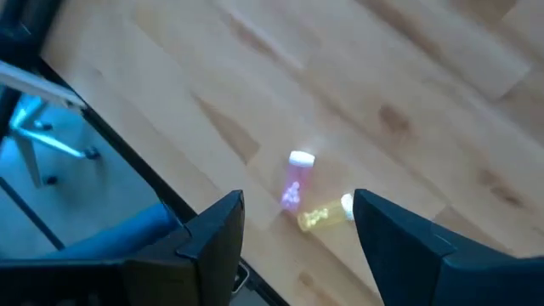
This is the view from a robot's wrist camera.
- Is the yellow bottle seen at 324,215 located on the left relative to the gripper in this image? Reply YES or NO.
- NO
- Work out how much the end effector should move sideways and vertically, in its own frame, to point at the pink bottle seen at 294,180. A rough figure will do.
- You'd move 1cm to the right and 9cm down.
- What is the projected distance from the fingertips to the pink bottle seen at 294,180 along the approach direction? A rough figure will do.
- 19cm along the approach axis.
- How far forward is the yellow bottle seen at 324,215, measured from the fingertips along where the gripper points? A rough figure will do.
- Roughly 18cm ahead of the tips.
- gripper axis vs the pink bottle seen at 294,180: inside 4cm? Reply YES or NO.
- NO
